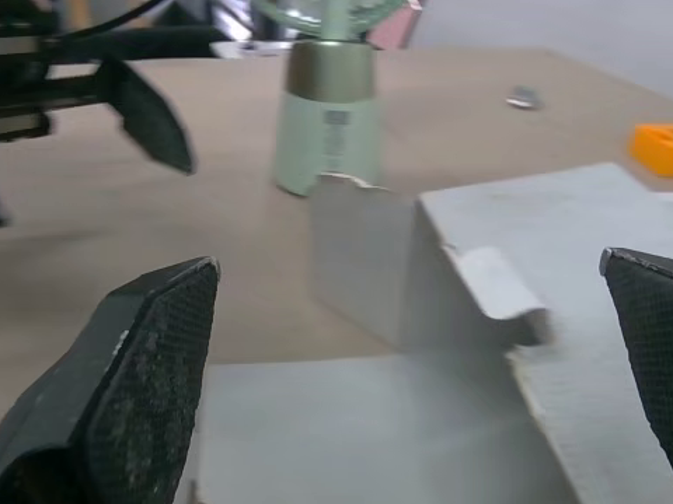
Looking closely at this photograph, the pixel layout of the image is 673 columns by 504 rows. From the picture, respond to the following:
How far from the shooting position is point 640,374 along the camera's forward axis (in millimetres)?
87

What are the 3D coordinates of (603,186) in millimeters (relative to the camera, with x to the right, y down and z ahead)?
(101, -25, 200)

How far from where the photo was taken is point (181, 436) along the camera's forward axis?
82mm

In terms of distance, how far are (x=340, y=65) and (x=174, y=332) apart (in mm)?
293

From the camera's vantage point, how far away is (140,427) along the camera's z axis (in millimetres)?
69

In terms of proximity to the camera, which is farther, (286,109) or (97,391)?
(286,109)

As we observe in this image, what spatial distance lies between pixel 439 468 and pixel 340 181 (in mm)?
118

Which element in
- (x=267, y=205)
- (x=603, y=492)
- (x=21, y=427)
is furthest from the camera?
(x=267, y=205)

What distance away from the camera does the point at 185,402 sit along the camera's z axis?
8.4 centimetres

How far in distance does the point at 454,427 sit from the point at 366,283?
0.245ft

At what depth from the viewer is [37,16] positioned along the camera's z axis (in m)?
0.224

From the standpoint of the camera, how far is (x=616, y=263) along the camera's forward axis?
9.4 cm

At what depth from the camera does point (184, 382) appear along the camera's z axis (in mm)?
84

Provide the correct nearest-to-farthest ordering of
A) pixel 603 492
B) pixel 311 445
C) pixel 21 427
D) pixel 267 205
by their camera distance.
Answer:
pixel 21 427 → pixel 603 492 → pixel 311 445 → pixel 267 205

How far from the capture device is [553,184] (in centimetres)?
20.5

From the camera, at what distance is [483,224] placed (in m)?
0.189

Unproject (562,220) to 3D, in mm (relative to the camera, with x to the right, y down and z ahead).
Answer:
(80, -11, 189)

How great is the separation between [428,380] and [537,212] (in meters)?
0.091

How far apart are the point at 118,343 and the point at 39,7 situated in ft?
0.718

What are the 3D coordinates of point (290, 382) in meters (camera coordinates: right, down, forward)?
(-0.019, 0.056, 0.238)

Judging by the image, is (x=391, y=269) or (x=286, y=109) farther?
(x=286, y=109)

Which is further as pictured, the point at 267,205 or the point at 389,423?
the point at 267,205

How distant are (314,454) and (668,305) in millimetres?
158
